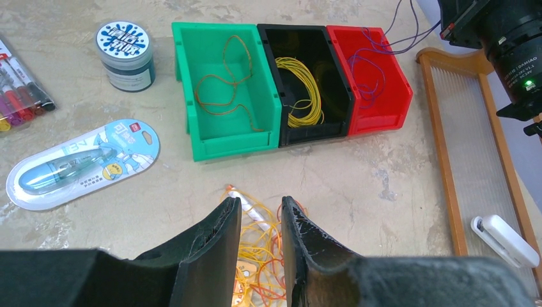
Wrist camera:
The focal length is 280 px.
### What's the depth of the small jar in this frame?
13.2 in

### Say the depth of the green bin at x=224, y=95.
17.0 in

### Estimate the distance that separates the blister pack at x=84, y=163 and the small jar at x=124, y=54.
5.6 in

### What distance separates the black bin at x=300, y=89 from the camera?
19.0 in

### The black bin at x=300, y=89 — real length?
7.1 in

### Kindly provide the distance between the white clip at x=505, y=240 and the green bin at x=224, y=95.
19.9 in

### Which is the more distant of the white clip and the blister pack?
the white clip

